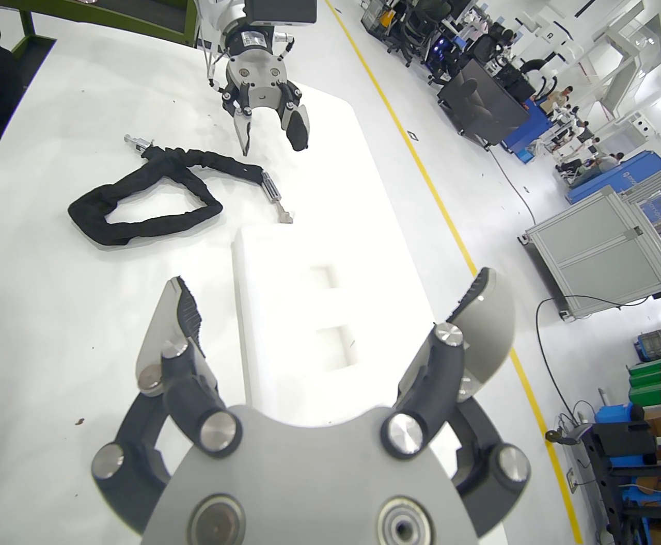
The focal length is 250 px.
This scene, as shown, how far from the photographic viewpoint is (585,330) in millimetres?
2415

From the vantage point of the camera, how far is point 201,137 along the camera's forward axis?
38.0cm

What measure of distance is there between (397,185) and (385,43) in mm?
3501

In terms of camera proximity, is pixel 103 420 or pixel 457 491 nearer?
pixel 457 491

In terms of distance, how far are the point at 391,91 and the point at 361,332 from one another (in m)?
3.434

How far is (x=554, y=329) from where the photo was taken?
6.821 ft

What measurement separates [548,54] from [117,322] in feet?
16.365

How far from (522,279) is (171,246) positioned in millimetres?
2812

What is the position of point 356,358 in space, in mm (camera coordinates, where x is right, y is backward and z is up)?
(42, -294, -114)

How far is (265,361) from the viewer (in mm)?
245

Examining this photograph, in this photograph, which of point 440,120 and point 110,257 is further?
point 440,120

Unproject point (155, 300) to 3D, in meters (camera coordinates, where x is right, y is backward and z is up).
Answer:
(-0.175, -0.260, -0.040)

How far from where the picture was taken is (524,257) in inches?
95.72

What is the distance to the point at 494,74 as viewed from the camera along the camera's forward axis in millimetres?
3134

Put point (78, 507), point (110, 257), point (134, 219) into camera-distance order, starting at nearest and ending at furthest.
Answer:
point (78, 507), point (110, 257), point (134, 219)

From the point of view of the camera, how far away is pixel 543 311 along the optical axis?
212.0 centimetres

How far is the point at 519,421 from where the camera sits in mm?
1350

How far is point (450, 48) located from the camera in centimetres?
369.4

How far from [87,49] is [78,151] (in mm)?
237

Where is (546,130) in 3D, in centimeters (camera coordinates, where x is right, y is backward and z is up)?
(359.2, -358.1, 209.9)

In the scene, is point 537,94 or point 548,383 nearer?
point 548,383

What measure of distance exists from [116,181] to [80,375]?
22.3 centimetres

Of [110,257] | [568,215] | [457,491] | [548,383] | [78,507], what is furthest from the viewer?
[568,215]
